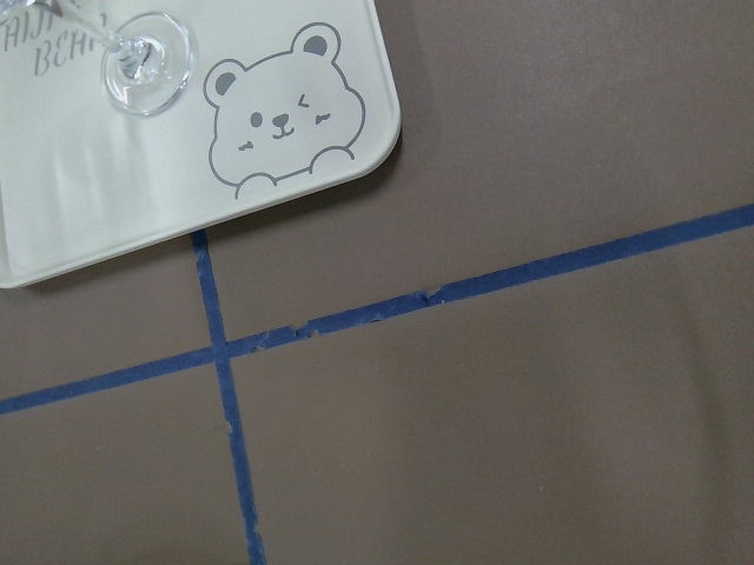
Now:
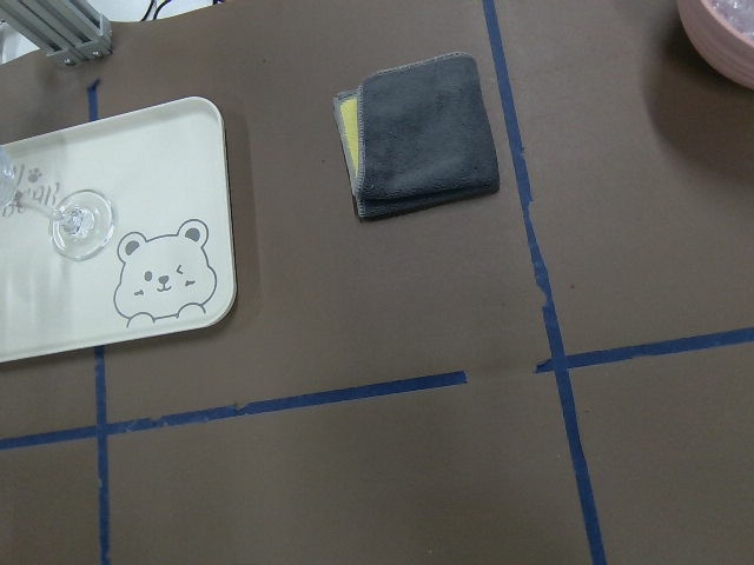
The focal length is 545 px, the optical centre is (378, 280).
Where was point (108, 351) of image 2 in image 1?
[214, 236]
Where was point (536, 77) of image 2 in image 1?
out of view
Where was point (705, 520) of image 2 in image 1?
out of view
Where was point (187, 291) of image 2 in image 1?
[321, 131]
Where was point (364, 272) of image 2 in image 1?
[615, 52]
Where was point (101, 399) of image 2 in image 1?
[213, 308]
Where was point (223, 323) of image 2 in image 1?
[385, 168]
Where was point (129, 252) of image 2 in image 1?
[221, 90]
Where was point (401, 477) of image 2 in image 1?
[735, 372]
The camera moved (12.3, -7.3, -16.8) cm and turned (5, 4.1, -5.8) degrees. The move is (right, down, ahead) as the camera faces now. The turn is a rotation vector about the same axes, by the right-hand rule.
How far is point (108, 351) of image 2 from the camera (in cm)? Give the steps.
In image 1: (214, 236)
Lens distortion: small
Without the rotation = (214, 236) rotated by (-5, -4.1, 5.8) degrees = (174, 264)
Disparity in y = 264 - 351 = -87 px
Pixels from centre = 264 - 280 = -16 px
Depth = (focal length × move down - pixels from centre × move ahead) / disparity = (545 × (-7.3) - (-16) × (-16.8)) / (-87) = (-3978.5 - 268.8) / (-87) = -4247.3 / (-87) = 48.8 cm
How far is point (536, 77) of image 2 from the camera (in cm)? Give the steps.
In image 1: out of view, so can't triangulate
Estimated depth ≈ 46.6 cm
